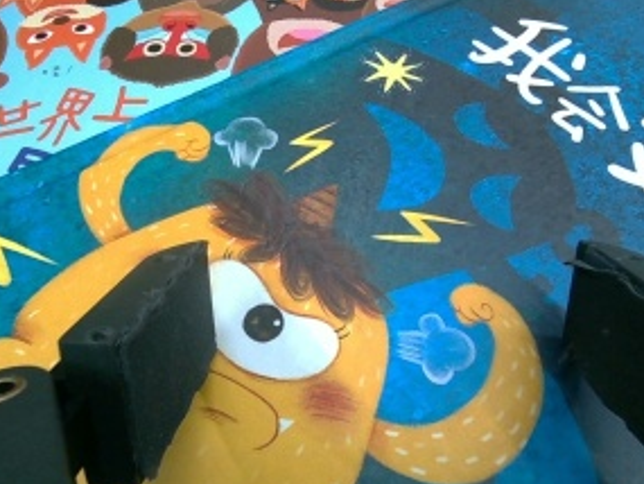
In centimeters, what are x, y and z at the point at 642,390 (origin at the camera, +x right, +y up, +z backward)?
(4.5, -2.1, -6.6)

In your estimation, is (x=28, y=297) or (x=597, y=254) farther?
(x=28, y=297)

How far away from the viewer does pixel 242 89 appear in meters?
0.142

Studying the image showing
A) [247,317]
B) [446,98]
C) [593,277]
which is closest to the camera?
[593,277]

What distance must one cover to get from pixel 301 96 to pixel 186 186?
0.137 feet

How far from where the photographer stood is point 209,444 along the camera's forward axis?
0.310 feet

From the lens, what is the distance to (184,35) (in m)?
0.168

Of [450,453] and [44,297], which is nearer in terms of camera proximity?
[450,453]

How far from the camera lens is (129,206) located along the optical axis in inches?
4.84

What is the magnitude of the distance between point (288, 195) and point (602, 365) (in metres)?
0.077

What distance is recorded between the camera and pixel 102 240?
0.389ft

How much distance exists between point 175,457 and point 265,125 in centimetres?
8.4

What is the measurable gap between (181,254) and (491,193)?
0.246 feet

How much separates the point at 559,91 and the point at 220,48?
10.6 cm

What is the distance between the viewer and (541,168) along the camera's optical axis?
12.2 cm

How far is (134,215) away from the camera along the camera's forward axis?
121mm

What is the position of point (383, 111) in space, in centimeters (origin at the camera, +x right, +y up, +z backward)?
(1.7, 3.6, -13.4)

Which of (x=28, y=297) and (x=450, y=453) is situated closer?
(x=450, y=453)

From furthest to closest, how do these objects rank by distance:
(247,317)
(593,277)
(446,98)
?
(446,98), (247,317), (593,277)

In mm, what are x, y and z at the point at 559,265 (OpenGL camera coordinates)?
(54, -5, -109)

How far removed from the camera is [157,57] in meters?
0.163

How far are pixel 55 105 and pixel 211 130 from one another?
0.185 feet

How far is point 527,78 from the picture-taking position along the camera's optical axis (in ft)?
0.454
